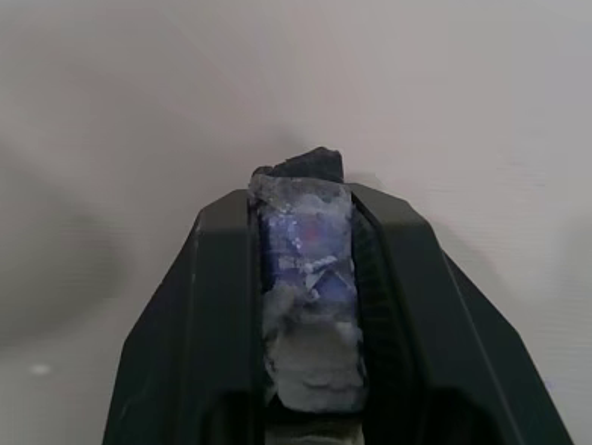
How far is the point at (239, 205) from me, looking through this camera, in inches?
3.3 inches

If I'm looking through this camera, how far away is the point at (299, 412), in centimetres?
7.1 centimetres

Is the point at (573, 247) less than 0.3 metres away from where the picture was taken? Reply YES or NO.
YES

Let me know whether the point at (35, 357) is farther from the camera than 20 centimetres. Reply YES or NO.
NO

